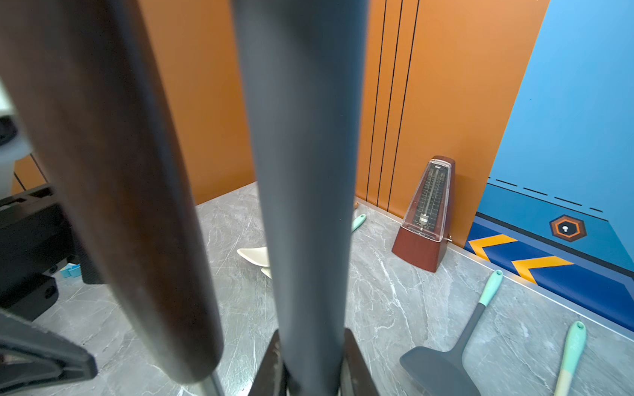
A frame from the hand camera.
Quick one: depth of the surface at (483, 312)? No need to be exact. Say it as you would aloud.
Forty-four centimetres.

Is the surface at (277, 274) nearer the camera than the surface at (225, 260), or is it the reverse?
The surface at (277, 274).

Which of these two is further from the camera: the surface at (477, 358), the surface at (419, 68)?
The surface at (419, 68).

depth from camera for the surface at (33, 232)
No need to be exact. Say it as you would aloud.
Fifteen centimetres.

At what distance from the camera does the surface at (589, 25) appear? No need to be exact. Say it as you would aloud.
Thirty-six centimetres.

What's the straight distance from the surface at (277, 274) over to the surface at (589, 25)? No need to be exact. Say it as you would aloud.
Fifty-four centimetres.

